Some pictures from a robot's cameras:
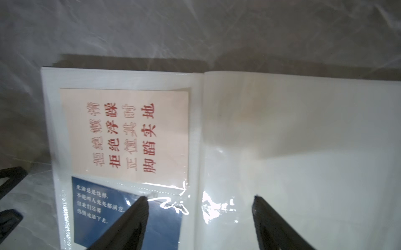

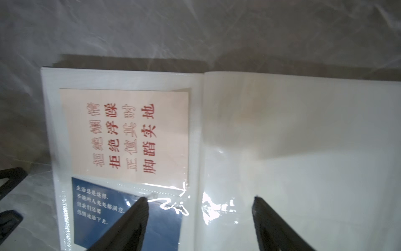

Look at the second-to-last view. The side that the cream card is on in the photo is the left.
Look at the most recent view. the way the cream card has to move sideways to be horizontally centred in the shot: right.
